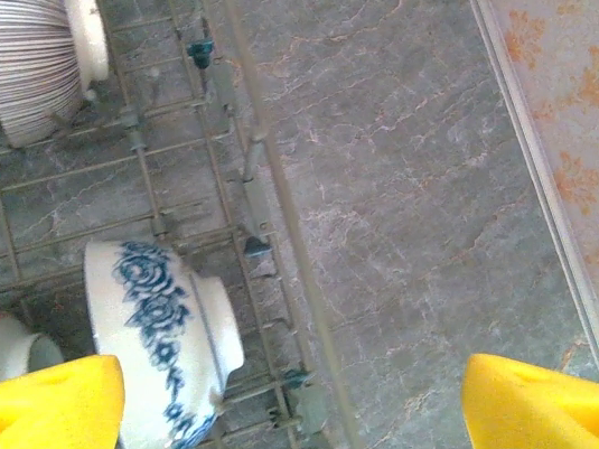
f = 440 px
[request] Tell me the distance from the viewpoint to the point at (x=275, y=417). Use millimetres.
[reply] Approx. 308 millimetres
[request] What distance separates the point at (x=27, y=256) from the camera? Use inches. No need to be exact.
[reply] Approx. 12 inches
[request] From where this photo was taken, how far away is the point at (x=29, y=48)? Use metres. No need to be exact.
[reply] Approx. 0.20 metres
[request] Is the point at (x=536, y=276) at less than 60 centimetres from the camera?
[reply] Yes
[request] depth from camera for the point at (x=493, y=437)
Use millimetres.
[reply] Approx. 83 millimetres
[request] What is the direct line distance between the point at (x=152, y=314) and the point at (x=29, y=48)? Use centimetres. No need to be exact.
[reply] Approx. 14 centimetres
